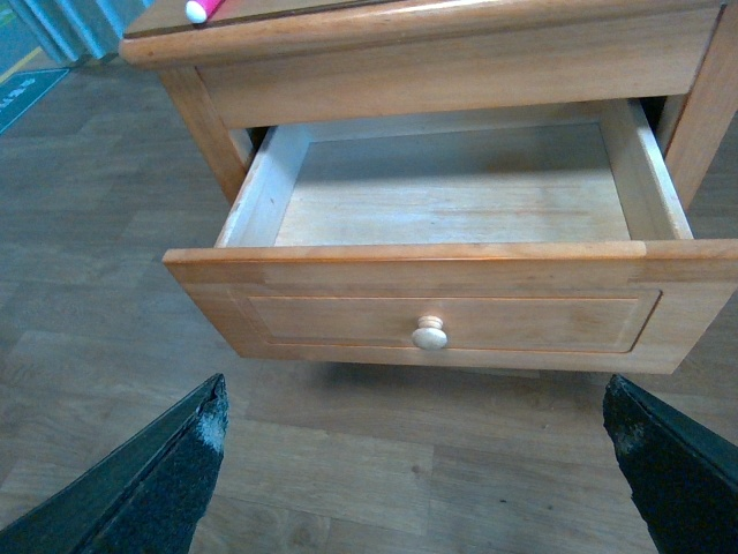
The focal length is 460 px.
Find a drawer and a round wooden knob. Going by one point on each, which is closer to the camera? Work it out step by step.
Drawer: pixel (334, 260), depth ≈ 29.4 cm
Round wooden knob: pixel (429, 337), depth ≈ 33.0 cm
Compare the depths: 29.4 < 33.0
Closer: drawer
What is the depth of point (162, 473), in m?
0.073
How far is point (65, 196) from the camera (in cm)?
114.4
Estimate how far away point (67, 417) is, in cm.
74.8
